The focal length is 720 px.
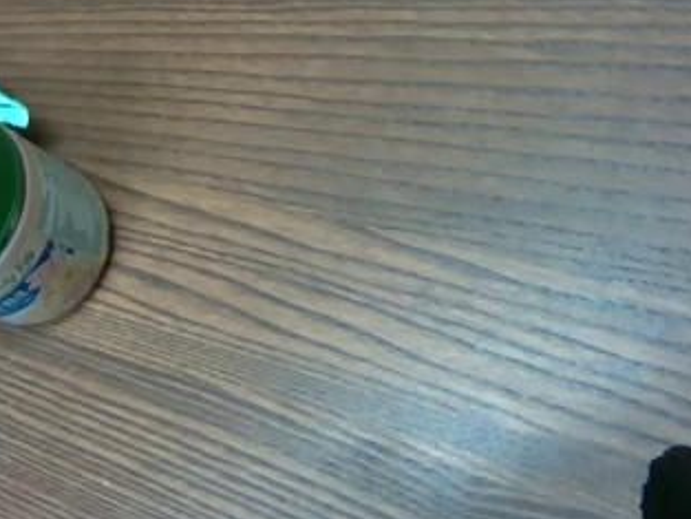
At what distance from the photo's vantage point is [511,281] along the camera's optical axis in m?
0.251

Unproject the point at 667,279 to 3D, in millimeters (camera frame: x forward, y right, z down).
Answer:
(240, 105, 6)

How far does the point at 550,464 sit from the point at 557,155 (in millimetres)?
105

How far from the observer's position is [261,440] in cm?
25.6

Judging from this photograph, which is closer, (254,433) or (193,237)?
(254,433)

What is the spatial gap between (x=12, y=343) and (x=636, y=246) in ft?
0.788

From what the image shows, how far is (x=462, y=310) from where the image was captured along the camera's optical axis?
0.252 meters

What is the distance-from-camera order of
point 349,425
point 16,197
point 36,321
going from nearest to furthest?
point 16,197, point 349,425, point 36,321

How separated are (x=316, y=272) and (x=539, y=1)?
135 mm

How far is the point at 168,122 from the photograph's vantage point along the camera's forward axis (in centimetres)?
29.7

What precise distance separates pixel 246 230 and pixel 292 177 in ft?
0.090

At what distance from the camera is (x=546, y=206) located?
0.254 m

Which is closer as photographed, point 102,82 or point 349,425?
point 349,425

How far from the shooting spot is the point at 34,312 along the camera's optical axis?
0.262 m

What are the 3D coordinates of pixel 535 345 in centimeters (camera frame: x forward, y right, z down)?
(24.4, 6.3, 2.8)

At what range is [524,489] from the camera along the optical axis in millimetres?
234

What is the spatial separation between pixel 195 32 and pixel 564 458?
0.222 meters

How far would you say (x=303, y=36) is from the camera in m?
0.293

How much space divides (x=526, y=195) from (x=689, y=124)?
6.0 cm

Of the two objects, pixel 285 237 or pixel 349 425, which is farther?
pixel 285 237

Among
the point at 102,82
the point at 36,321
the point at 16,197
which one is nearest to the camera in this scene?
the point at 16,197

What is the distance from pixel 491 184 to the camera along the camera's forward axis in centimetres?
26.1

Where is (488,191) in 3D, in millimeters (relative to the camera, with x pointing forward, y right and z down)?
(260, 51, -25)
